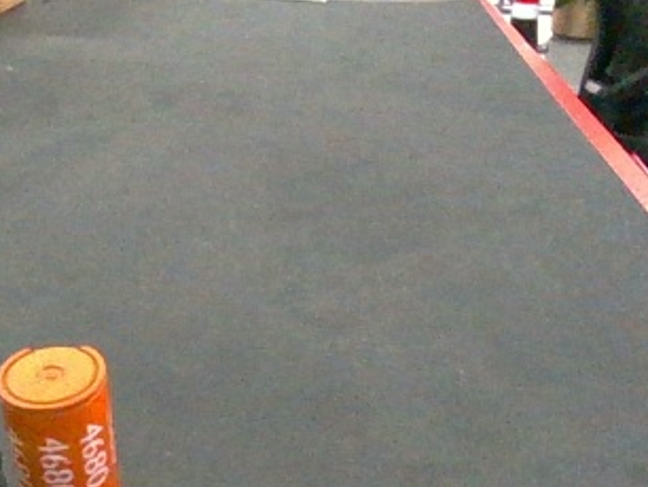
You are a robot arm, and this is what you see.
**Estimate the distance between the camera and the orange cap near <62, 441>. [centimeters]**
approximately 33.5 cm

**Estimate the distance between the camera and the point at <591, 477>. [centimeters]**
approximately 43.4 cm

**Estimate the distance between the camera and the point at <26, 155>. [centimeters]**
approximately 78.6 cm

